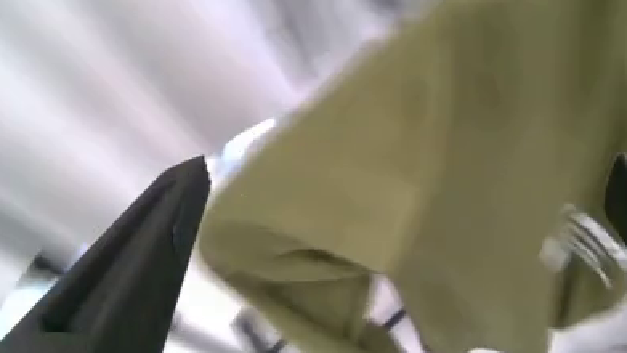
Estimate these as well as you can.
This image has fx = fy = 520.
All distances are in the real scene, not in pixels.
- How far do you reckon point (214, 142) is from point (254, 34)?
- 0.938 m.
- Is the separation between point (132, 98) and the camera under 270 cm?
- Yes.
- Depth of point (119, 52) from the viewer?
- 1.204 m.
